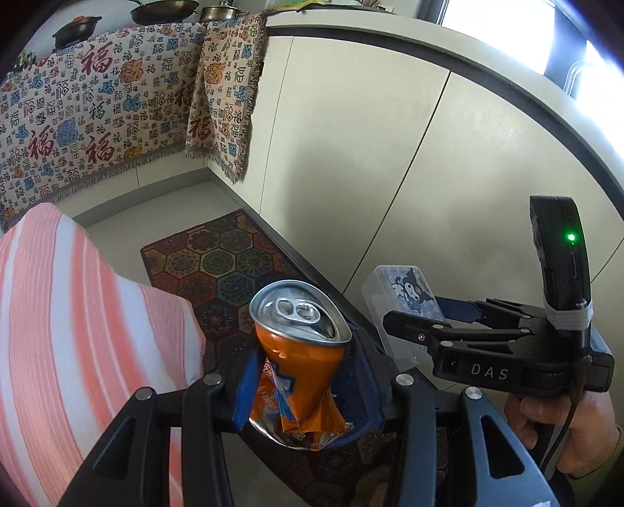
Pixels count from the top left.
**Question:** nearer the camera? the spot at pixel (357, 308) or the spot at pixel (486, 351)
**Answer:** the spot at pixel (486, 351)

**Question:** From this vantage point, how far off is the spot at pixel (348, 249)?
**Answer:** 60.5 cm

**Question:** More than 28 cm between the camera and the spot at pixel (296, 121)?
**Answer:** yep

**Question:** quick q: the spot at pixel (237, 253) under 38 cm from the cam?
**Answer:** nope

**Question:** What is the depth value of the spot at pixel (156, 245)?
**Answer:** 75.5 cm

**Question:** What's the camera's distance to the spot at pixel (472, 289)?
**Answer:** 39.8 cm

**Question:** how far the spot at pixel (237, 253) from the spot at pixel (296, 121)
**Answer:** 49.1 cm

